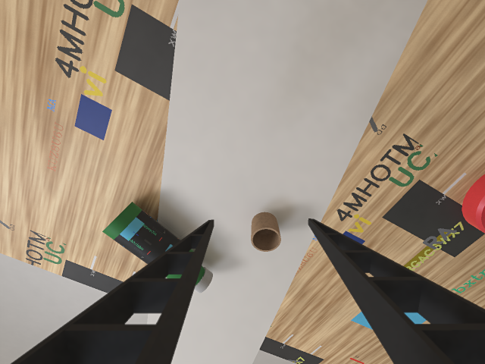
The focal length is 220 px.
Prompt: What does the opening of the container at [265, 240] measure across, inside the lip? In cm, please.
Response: 3.0 cm

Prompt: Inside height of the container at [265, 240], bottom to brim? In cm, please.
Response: 2.8 cm

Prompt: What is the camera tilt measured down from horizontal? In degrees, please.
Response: 66°

